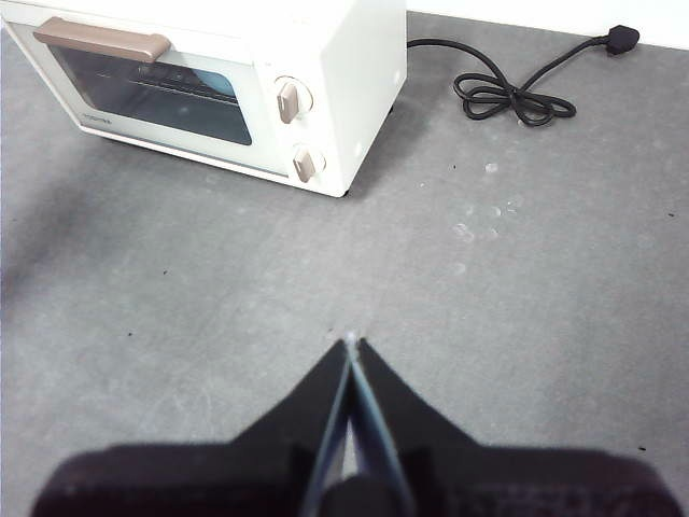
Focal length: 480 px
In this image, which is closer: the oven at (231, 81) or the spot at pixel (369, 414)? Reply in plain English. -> The spot at pixel (369, 414) sits closer.
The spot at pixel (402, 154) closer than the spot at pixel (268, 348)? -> nope
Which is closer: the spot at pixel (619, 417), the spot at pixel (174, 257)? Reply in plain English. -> The spot at pixel (619, 417) is closer.
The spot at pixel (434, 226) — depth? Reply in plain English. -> Looks like 51.7 cm.
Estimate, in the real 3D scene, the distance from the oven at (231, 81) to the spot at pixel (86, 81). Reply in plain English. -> I'd say 21.2 cm.
